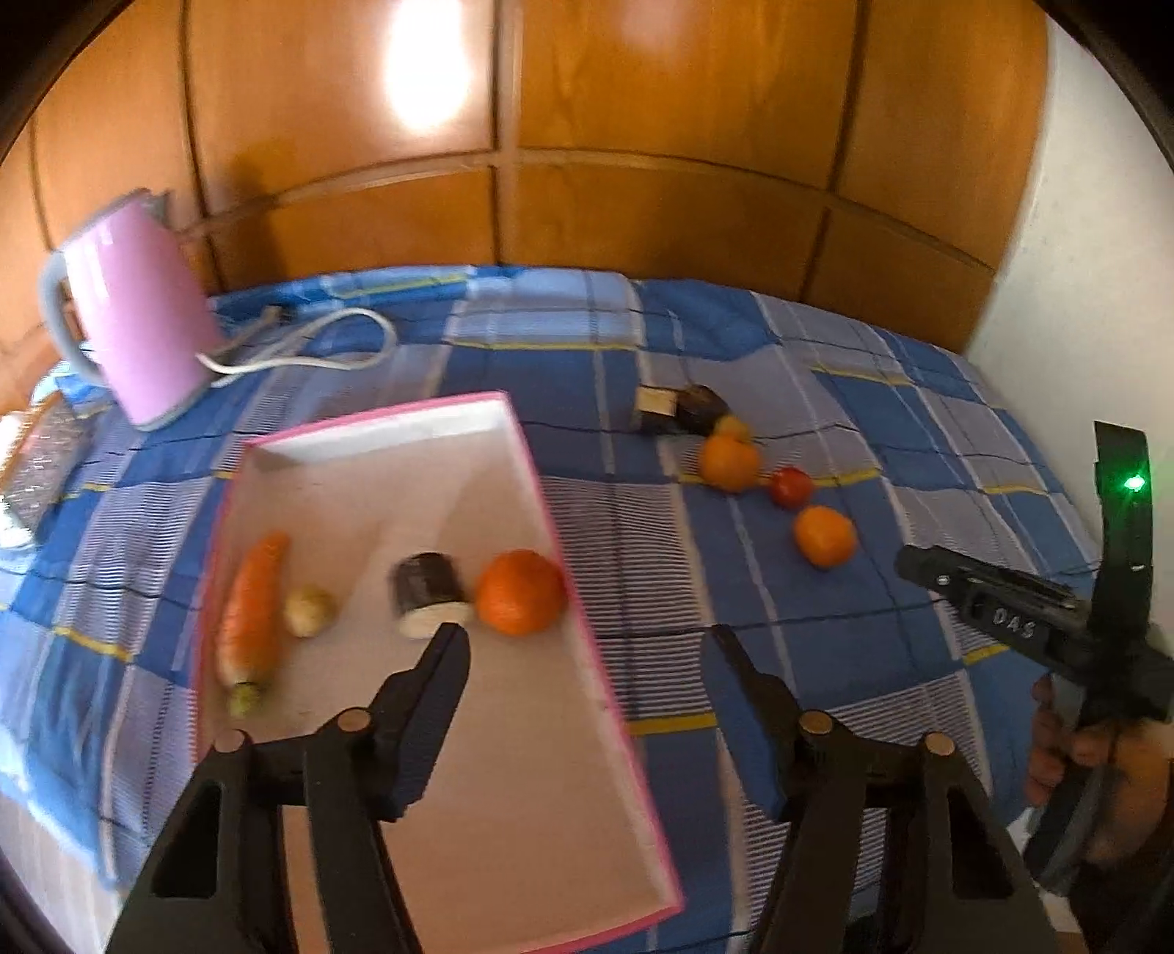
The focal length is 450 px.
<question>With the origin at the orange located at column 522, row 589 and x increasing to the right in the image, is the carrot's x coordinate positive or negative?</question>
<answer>negative</answer>
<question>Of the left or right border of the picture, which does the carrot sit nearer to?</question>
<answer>left</answer>
